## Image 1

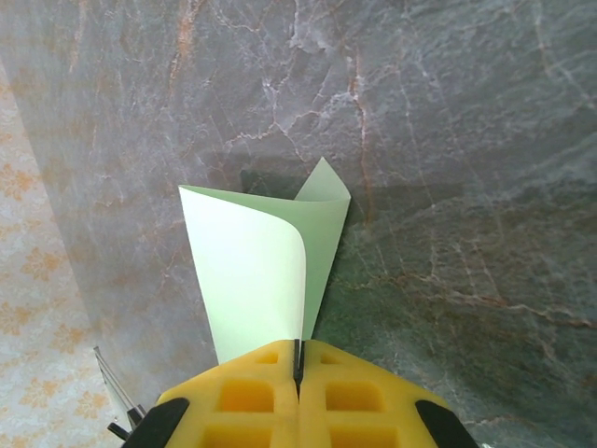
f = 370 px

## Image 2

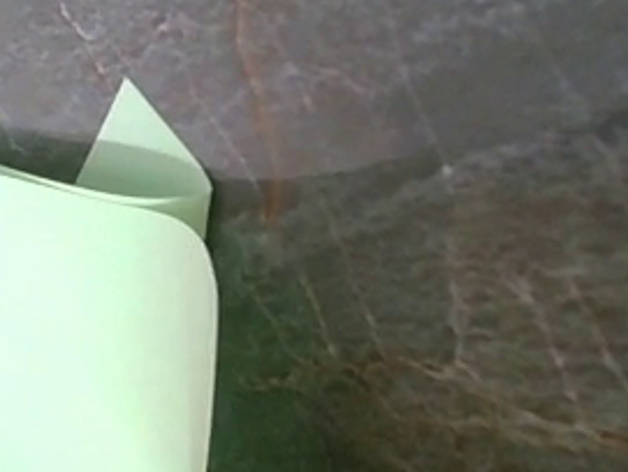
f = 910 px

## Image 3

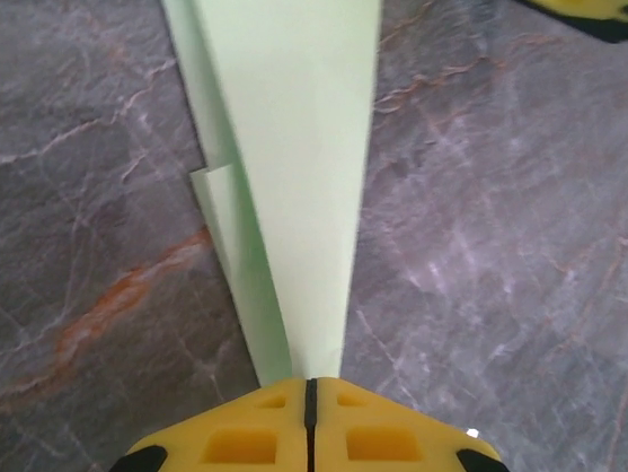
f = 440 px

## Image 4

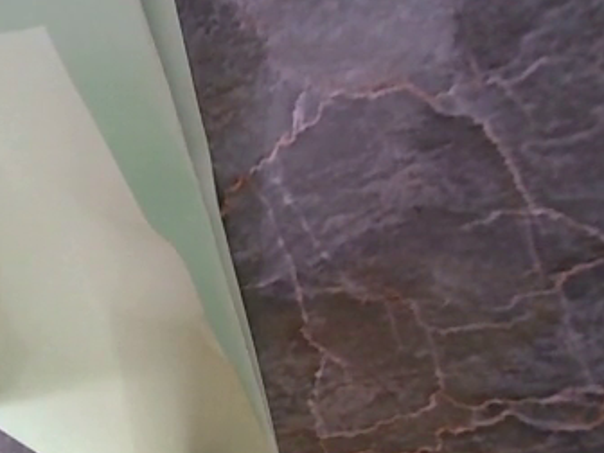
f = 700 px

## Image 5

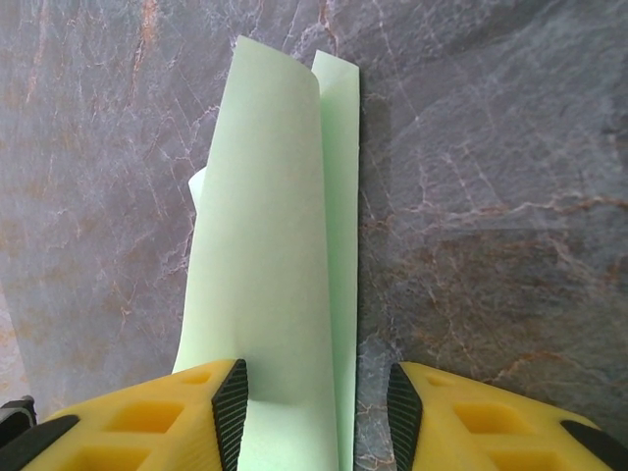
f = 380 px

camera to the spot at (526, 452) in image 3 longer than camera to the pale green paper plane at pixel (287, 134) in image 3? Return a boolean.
true
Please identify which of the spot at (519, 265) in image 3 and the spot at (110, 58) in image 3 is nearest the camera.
the spot at (110, 58) in image 3
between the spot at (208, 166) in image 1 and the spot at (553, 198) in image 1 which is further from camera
the spot at (208, 166) in image 1
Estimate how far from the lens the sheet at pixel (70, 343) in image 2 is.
~11.8 cm
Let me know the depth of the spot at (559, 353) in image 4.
~7.3 cm
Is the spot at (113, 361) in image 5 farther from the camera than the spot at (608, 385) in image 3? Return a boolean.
true
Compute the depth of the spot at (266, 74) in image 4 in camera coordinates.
~7.5 cm
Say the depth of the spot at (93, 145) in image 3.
~7.8 cm
